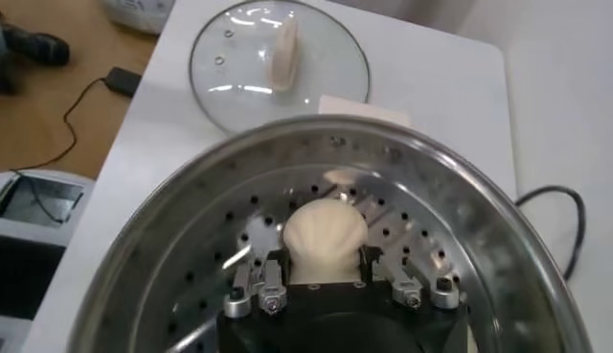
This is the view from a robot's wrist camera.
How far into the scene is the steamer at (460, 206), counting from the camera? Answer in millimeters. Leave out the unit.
238

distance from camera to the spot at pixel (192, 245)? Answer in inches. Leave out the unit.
10.1

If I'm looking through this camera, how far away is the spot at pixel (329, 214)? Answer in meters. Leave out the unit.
0.234

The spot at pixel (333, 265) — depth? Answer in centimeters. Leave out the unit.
21.5

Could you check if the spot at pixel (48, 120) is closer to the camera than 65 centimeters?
no

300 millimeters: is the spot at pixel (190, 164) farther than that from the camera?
no

